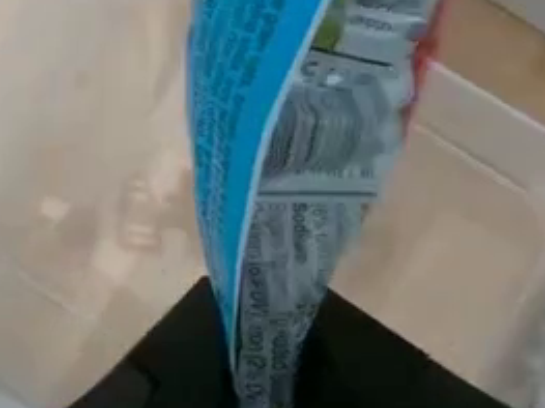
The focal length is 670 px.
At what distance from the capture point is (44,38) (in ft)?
0.739

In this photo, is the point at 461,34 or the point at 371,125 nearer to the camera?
the point at 371,125

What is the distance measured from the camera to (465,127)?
0.237 meters

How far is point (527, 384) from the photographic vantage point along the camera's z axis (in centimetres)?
24.6

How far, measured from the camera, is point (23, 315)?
0.232m

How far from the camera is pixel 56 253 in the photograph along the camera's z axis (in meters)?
0.231

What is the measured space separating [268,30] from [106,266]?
17.7 cm

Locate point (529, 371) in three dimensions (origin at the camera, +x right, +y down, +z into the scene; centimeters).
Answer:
(8.6, 5.7, 24.5)

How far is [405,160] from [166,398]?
0.601 feet

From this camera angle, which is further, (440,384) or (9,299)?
(9,299)

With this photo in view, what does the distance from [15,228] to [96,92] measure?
57mm

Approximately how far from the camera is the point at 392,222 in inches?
9.36

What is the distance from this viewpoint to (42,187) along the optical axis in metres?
0.229

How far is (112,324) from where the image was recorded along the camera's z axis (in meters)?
0.234

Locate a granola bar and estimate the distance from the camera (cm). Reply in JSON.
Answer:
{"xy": [297, 179], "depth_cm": 7.5}

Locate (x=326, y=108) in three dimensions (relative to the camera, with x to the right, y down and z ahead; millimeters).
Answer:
(6, -10, 75)

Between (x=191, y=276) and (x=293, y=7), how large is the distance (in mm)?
175
